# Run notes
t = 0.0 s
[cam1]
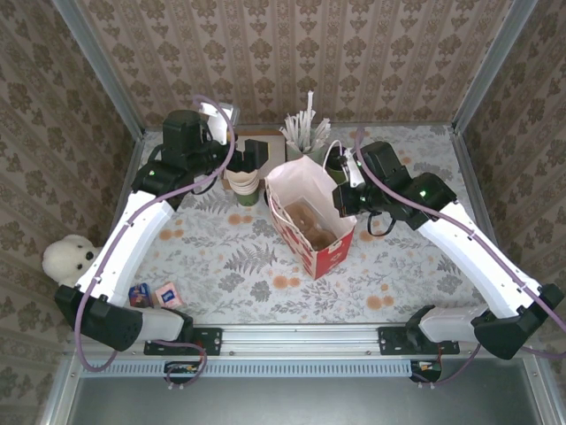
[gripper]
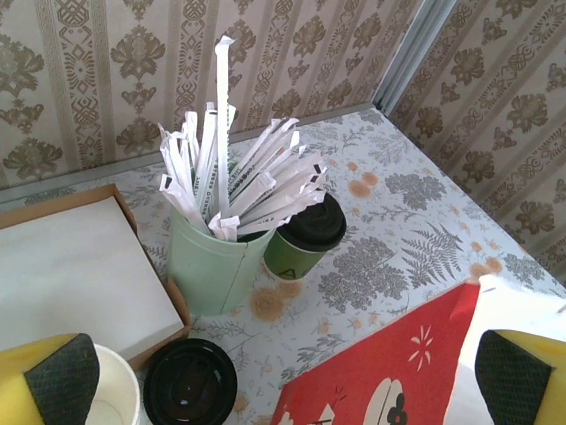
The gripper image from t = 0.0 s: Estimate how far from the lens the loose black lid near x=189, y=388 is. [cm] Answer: It's 39.0 centimetres away.
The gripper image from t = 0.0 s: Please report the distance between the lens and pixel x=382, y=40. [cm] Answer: Looks like 75.1 centimetres.
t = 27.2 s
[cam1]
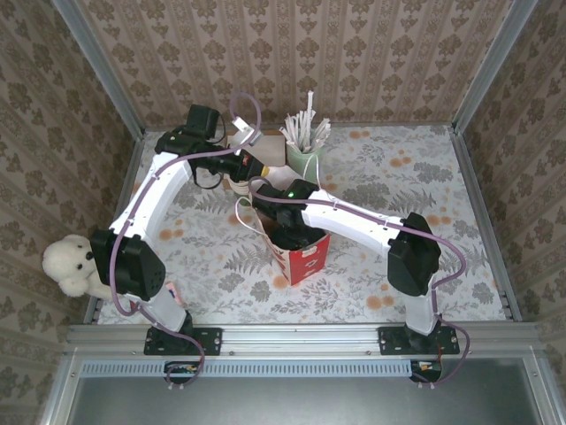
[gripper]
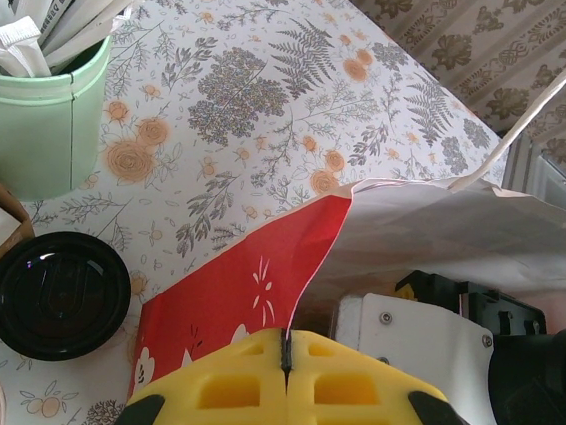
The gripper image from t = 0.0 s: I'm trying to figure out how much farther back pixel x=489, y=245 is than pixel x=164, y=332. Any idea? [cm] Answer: My estimate is 28.4 centimetres.
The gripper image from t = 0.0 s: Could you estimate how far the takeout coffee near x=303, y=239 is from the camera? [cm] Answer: 42.7 centimetres.
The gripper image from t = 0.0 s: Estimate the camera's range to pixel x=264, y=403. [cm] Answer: 41.9 centimetres, roughly.
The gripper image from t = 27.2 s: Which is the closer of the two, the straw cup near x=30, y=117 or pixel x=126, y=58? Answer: The straw cup near x=30, y=117.
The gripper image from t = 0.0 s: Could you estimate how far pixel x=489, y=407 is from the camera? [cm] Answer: Somewhere near 9.2 centimetres.
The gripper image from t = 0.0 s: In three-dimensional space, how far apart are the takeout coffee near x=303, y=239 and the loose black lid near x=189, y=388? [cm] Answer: Estimated: 19.1 centimetres.
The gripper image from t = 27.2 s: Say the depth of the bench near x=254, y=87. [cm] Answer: It's roughly 47.7 centimetres from the lens.
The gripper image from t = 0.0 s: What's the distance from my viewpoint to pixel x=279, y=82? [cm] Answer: Somewhere near 67.1 centimetres.
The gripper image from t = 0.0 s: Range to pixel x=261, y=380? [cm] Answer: It's about 43.3 centimetres away.
